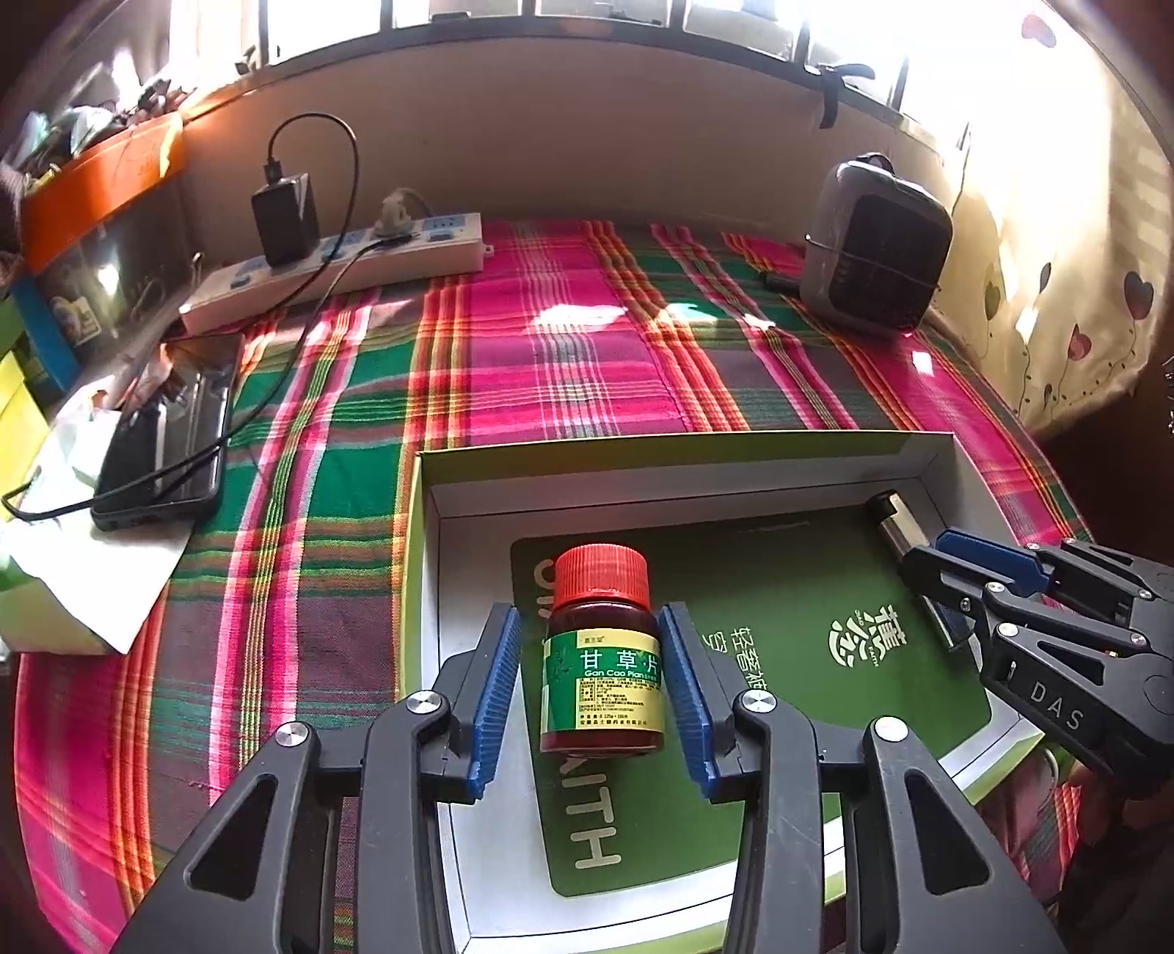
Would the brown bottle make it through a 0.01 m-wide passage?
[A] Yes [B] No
[B] No
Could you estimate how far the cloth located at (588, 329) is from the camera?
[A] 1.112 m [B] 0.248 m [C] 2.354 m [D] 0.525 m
[B] 0.248 m
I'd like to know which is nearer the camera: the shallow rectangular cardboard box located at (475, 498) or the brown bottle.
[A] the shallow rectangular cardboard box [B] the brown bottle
[B] the brown bottle
